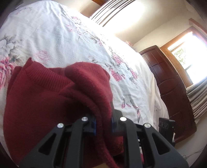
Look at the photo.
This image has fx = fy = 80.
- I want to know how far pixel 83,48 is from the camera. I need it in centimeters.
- 41.5 cm
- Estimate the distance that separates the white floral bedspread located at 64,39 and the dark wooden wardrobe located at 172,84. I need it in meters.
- 1.385 m
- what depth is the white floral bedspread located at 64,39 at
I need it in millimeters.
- 345 mm
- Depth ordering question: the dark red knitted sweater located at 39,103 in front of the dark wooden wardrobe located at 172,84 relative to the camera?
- yep
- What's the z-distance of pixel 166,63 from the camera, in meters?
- 1.037 m
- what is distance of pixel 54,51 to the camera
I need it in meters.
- 0.264 m
